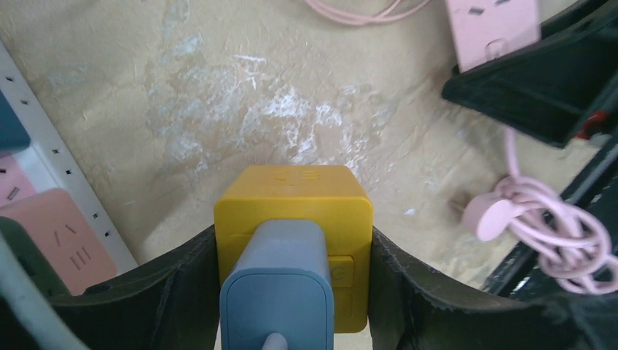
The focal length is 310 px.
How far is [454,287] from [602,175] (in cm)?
33.8

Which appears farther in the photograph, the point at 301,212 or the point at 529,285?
the point at 529,285

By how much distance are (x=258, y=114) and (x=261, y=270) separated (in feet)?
0.500

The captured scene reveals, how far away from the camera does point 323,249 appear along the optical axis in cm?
10.0

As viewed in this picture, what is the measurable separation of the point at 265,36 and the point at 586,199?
13.30 inches

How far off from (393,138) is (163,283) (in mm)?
200

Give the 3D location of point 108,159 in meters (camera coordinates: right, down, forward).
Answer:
(-0.131, -0.012, 0.198)

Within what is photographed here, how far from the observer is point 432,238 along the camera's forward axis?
0.267 meters

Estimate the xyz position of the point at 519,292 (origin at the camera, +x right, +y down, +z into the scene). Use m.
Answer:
(0.202, 0.112, 0.305)

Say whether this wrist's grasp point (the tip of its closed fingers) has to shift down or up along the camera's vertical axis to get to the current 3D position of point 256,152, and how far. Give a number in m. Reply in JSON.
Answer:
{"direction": "up", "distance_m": 0.042}

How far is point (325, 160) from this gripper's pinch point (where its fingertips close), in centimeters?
9.3

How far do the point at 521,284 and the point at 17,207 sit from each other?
1.263ft

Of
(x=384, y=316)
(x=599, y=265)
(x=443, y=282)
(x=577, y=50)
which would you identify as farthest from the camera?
(x=599, y=265)

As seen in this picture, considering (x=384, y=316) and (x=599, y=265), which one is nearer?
(x=384, y=316)

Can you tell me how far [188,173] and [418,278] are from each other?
0.565 ft

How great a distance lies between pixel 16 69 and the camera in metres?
0.174

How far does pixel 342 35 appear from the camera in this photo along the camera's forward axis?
0.721 ft

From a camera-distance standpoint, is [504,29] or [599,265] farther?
[599,265]

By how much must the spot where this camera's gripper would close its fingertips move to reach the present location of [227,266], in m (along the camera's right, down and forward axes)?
(-0.025, 0.009, -0.031)

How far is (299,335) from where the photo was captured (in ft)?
0.269

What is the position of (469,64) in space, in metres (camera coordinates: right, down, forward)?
(0.103, -0.075, 0.205)

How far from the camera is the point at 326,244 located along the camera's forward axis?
10.9 cm

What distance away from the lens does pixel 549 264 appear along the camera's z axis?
11.39 inches

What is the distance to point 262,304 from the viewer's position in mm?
81

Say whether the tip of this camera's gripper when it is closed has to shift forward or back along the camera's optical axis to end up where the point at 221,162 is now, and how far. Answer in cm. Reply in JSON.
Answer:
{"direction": "forward", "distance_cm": 6.6}

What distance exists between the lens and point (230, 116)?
0.211m

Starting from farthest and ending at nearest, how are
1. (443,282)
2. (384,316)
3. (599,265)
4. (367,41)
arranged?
(599,265), (367,41), (384,316), (443,282)
